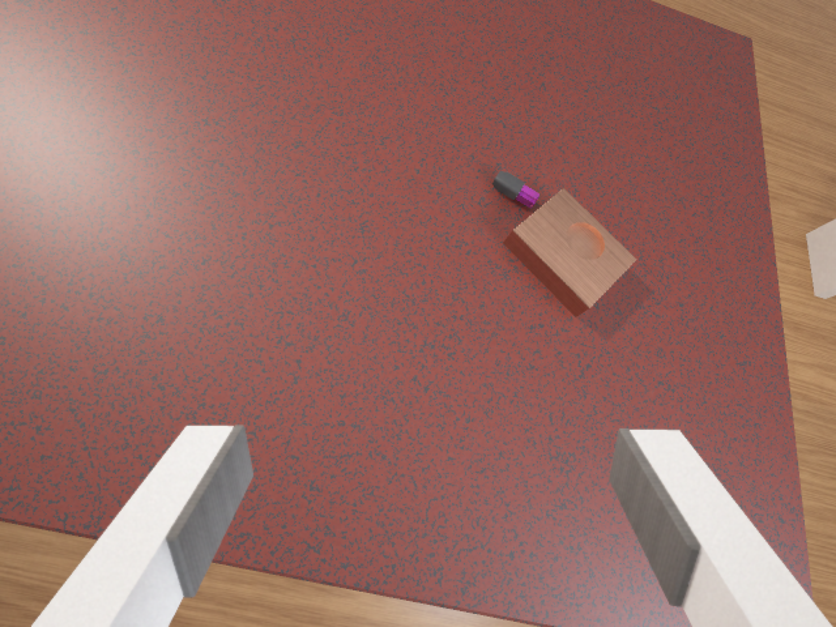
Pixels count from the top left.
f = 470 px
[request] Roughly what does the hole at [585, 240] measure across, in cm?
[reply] approx. 3 centimeters
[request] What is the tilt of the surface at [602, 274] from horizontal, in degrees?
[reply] approx. 0 deg
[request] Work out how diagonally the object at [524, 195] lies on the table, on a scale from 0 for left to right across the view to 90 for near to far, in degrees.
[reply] approx. 29 deg
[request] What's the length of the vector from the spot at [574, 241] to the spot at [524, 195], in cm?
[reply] approx. 5 centimeters
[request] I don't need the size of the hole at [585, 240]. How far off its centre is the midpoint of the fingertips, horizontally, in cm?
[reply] approx. 24 centimeters
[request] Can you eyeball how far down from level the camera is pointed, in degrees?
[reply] approx. 66 deg
